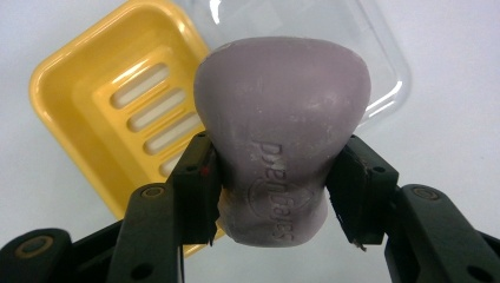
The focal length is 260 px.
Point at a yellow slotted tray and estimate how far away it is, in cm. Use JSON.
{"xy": [111, 85], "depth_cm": 15.2}
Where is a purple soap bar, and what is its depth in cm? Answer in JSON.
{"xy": [282, 86], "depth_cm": 6.5}
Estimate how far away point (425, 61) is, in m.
0.16
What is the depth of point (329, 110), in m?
0.07
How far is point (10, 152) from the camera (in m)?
0.17
